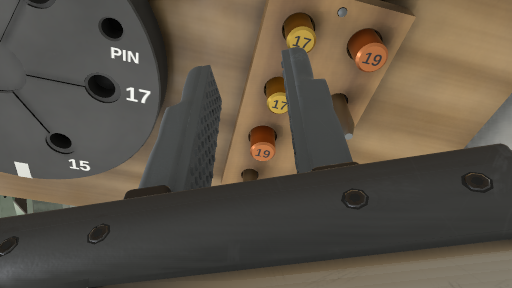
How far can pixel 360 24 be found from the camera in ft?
0.661

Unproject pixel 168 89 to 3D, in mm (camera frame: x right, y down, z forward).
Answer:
(-66, -41, 250)

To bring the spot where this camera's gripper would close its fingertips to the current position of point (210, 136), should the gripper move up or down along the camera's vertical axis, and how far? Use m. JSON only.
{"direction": "down", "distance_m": 0.028}

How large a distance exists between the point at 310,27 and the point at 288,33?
0.013 m

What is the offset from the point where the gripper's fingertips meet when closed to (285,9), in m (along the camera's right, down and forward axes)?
(0.020, -0.049, 0.046)

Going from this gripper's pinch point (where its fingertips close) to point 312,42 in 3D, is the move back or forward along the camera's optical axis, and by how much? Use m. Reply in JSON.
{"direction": "forward", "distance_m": 0.039}

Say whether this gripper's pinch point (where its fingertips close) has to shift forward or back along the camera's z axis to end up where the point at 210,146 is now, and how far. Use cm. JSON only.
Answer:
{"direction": "back", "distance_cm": 2.6}

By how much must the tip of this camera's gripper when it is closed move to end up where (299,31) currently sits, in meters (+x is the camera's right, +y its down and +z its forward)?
(0.027, -0.032, 0.035)

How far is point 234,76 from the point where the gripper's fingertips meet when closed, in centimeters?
9.6

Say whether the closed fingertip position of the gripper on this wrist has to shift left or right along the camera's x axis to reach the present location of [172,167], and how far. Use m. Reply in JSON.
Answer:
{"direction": "left", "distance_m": 0.022}

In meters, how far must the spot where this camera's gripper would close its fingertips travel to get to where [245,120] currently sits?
0.100

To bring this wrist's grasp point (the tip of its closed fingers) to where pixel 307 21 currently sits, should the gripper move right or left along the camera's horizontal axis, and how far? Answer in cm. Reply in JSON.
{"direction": "right", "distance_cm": 3.3}

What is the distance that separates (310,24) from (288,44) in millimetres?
18

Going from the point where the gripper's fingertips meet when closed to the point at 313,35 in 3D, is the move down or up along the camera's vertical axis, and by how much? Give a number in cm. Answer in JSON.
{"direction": "up", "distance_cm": 3.1}

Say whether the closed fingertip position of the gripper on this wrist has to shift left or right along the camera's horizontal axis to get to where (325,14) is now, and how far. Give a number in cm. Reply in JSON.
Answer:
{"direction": "right", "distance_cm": 4.4}

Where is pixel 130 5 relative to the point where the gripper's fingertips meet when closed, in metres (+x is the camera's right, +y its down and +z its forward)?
(-0.068, -0.047, 0.036)

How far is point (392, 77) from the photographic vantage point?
243mm

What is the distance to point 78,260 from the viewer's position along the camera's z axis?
62mm

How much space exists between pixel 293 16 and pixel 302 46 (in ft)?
0.073

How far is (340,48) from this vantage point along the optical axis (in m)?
0.212
